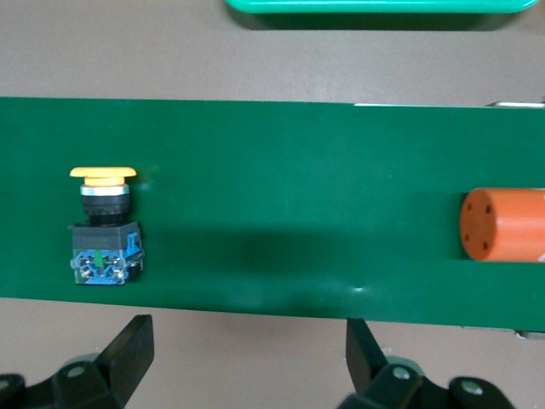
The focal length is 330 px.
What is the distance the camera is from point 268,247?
0.755 feet

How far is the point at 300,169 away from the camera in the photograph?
0.22 m

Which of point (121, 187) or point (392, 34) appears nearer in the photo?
point (121, 187)

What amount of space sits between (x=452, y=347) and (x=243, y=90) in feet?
0.99

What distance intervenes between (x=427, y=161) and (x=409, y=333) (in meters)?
0.17

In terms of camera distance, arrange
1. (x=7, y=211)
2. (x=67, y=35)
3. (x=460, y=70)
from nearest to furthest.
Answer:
1. (x=7, y=211)
2. (x=460, y=70)
3. (x=67, y=35)

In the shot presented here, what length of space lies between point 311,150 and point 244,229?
0.07 meters

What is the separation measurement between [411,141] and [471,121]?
1.57 inches

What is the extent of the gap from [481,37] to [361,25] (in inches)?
3.90

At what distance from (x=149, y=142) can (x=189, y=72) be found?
3.87 inches

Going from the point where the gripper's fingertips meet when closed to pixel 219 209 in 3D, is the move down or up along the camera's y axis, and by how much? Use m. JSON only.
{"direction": "up", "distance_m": 0.058}

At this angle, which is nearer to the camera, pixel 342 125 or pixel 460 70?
pixel 342 125

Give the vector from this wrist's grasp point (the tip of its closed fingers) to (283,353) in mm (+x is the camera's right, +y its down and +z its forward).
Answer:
(20, 81, 150)

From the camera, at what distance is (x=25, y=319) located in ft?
1.08

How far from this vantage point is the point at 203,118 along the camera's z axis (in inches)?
8.83

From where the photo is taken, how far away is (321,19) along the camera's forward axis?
0.909 feet

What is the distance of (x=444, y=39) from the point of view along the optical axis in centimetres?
27.2

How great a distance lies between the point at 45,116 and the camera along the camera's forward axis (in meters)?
0.23

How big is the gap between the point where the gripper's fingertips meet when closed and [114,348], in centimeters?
6.5

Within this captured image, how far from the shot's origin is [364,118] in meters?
0.22

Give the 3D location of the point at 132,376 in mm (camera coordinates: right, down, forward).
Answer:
(-56, 67, 128)

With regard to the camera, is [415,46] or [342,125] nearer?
[342,125]

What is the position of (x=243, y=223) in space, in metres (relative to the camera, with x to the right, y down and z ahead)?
(-0.021, 0.012, 0.230)

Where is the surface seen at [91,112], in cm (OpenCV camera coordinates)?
(-12.8, -6.5, 22.9)

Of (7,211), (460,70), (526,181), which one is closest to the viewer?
(526,181)

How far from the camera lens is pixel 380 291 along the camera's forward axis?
0.23 metres

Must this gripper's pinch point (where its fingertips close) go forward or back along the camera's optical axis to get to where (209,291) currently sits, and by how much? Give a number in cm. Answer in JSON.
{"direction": "forward", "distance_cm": 7.2}
